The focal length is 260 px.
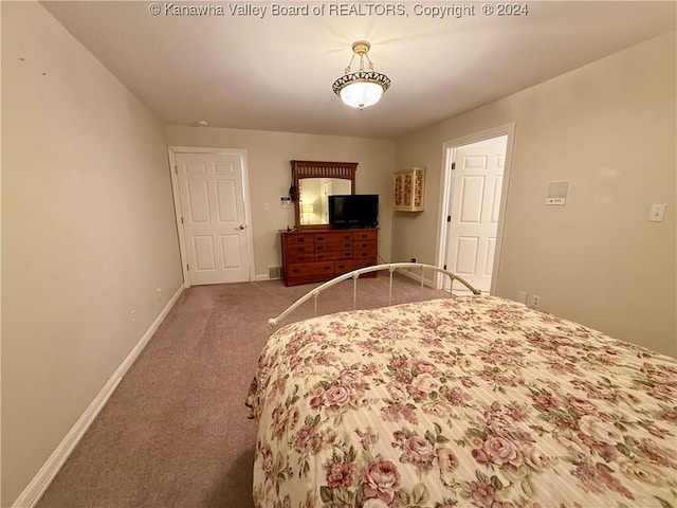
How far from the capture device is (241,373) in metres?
2.05

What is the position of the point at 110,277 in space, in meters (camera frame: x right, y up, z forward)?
(-1.70, -0.18, 1.95)

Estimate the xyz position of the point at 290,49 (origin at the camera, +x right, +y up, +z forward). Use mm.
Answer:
(-341, 1450, 1848)

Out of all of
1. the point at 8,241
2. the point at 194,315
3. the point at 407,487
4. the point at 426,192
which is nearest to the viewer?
the point at 407,487

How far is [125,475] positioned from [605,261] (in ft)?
11.3

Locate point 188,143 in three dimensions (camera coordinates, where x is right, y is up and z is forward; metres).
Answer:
(-2.14, 1.58, 3.73)

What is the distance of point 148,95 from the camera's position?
2.62 meters

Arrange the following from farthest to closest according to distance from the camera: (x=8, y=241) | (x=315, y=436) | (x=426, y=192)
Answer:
(x=426, y=192) → (x=8, y=241) → (x=315, y=436)

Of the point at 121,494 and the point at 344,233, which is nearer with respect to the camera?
the point at 121,494

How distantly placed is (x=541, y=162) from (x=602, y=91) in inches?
24.1

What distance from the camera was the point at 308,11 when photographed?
4.95 ft

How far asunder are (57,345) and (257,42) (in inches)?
85.5

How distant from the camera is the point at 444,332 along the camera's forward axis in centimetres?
126

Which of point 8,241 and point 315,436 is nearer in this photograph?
point 315,436

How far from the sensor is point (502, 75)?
226cm

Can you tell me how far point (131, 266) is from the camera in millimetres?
2301

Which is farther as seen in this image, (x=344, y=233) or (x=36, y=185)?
(x=344, y=233)

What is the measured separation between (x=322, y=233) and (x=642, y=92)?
339 centimetres

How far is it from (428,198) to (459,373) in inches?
133

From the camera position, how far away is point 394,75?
7.41ft

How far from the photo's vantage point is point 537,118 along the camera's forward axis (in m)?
2.46

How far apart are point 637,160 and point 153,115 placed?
183 inches

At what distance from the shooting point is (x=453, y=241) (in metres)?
3.72
